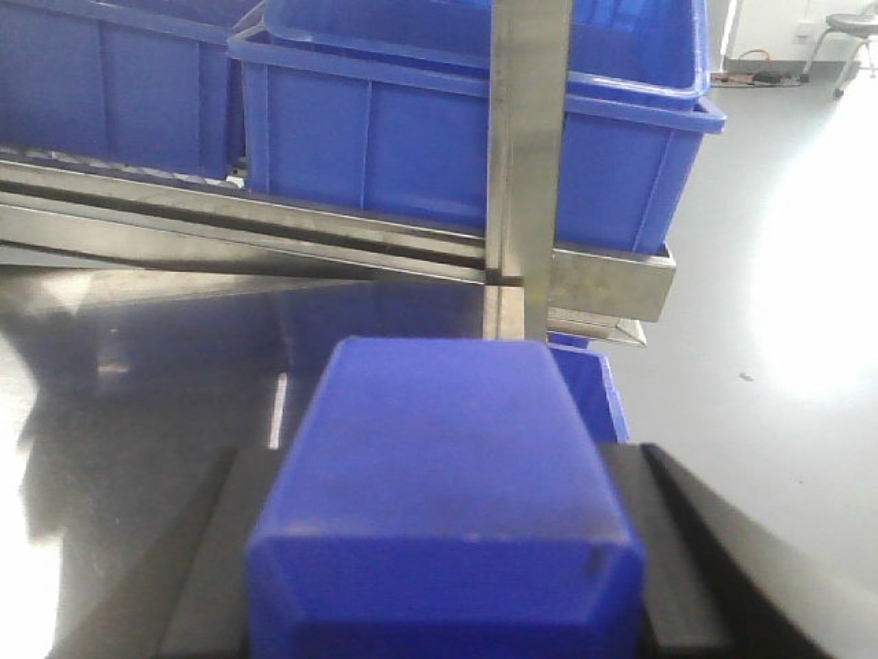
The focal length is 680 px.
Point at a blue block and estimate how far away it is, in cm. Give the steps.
Position in the image: (443, 521)
Edges: (269, 499), (616, 499)
Size in the image = 616 - 269 = 347 px
Physical size ≈ 3.8 cm
Distance from the camera = focal length × physical size / size in the image = 680 × 3.8 / 347 = 7.4 cm
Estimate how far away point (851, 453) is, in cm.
157.2
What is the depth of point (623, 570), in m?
0.068
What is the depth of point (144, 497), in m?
0.420
